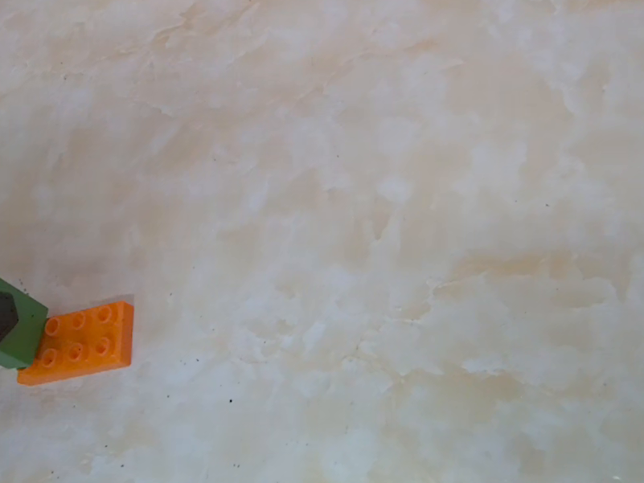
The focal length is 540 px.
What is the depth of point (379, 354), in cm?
25.1
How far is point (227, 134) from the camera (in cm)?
32.8
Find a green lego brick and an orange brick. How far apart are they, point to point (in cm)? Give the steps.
Green lego brick: at (16, 349), depth: about 26.8 cm
Orange brick: at (86, 339), depth: about 28.9 cm
Offset in the image plane: about 2.6 cm
Depth offset = 28.9 - 26.8 = 2.1 cm
Straight-line distance = sqrt(offset in the image plane^2 + depth offset^2) = sqrt(2.6^2 + 2.1^2) = 3.3 cm
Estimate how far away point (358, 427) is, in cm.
24.1
